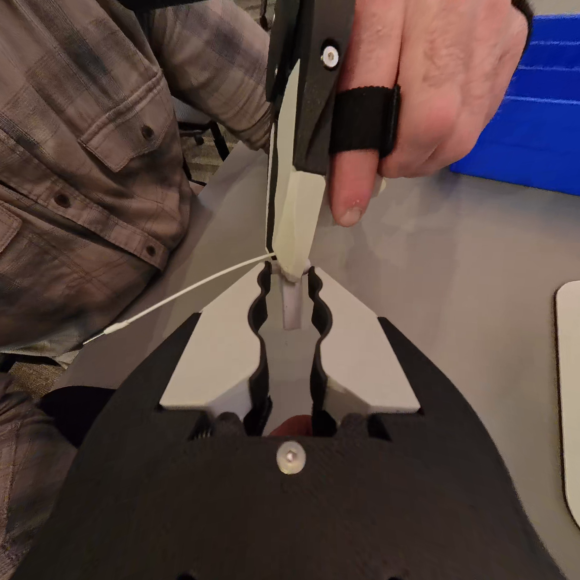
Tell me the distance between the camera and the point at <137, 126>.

25.7 cm

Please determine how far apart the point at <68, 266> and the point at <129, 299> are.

8.2 cm

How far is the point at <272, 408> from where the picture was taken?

24.5 cm

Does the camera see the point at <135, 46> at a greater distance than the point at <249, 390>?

yes

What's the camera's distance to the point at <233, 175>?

43.8 cm

